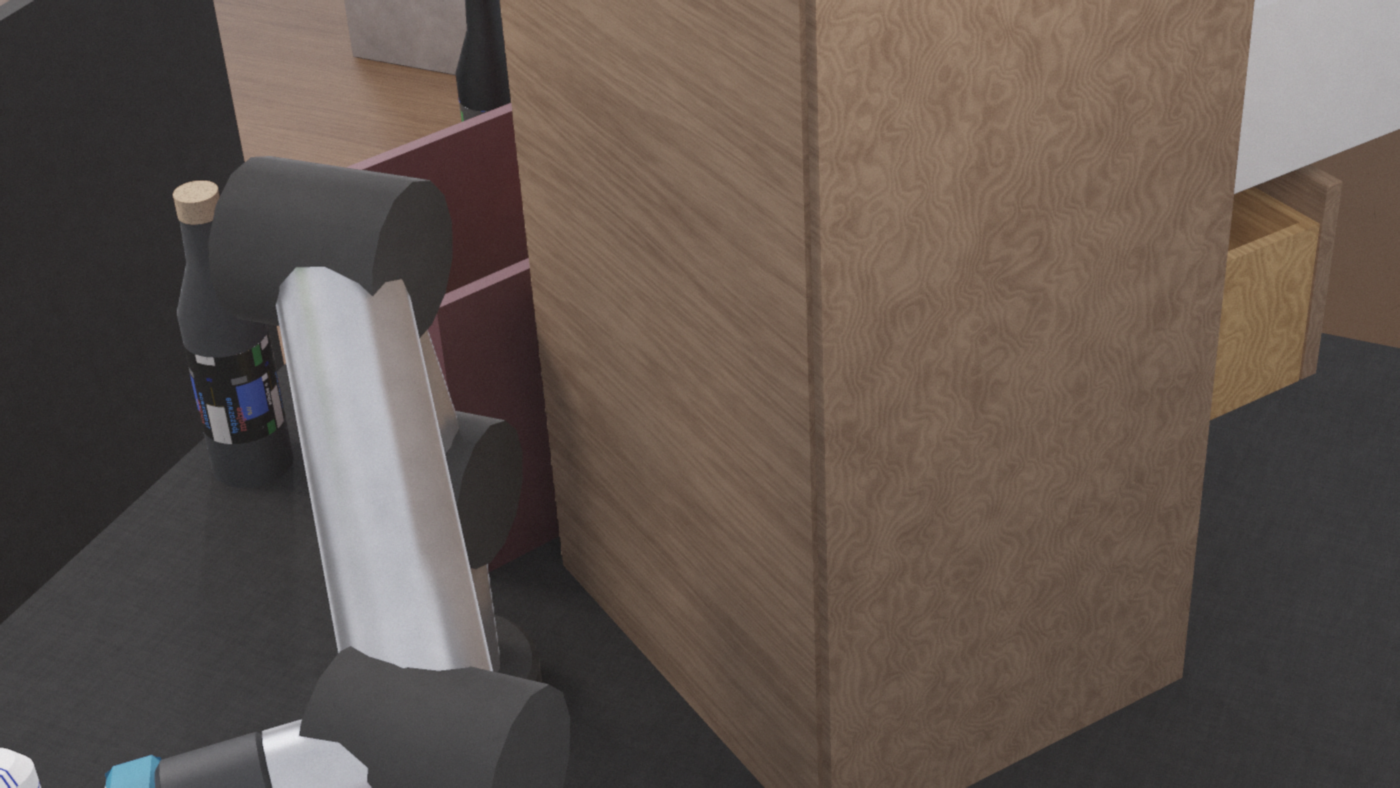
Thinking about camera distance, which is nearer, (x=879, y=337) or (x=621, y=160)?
(x=879, y=337)

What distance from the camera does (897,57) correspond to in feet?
3.19

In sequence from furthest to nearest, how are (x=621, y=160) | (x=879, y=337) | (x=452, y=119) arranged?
1. (x=452, y=119)
2. (x=621, y=160)
3. (x=879, y=337)

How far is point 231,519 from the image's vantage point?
1528 millimetres

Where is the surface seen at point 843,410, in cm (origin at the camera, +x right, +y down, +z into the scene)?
(7.2, 0.8, 106.4)

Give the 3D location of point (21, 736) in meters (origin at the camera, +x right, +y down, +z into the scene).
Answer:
(-0.431, 0.217, 1.354)

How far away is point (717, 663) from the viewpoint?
1283 mm

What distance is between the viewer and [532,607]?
4.698 ft

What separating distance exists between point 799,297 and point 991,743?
37.0 cm

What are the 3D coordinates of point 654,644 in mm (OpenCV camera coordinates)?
(-29, 160, 1365)

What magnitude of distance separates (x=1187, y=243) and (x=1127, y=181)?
0.232 ft

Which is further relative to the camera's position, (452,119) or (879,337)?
(452,119)

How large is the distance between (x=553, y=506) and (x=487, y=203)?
24.4 cm

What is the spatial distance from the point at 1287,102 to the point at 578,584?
22.42 inches

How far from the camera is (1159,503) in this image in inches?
48.95

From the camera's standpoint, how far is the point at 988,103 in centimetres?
101.6

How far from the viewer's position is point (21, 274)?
1831mm

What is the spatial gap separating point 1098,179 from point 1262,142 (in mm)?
149

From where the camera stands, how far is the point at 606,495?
4.426ft

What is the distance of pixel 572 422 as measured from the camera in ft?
4.45

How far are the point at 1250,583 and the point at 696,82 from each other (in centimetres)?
59.0

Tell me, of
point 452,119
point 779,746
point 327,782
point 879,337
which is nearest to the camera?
point 327,782
